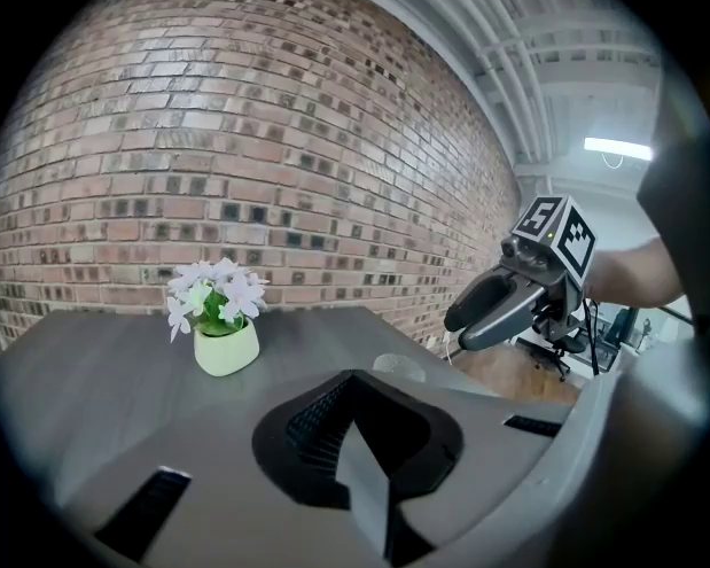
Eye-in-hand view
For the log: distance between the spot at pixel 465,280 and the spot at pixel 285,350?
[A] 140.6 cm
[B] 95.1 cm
[A] 140.6 cm
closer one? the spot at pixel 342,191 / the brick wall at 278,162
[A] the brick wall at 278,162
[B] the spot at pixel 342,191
[A] the brick wall at 278,162
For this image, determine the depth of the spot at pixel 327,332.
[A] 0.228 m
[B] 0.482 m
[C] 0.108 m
[B] 0.482 m
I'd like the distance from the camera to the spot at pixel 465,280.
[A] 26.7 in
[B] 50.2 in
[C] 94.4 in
[B] 50.2 in
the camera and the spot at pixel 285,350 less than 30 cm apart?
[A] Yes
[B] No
[B] No
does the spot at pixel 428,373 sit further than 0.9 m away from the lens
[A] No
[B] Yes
[A] No
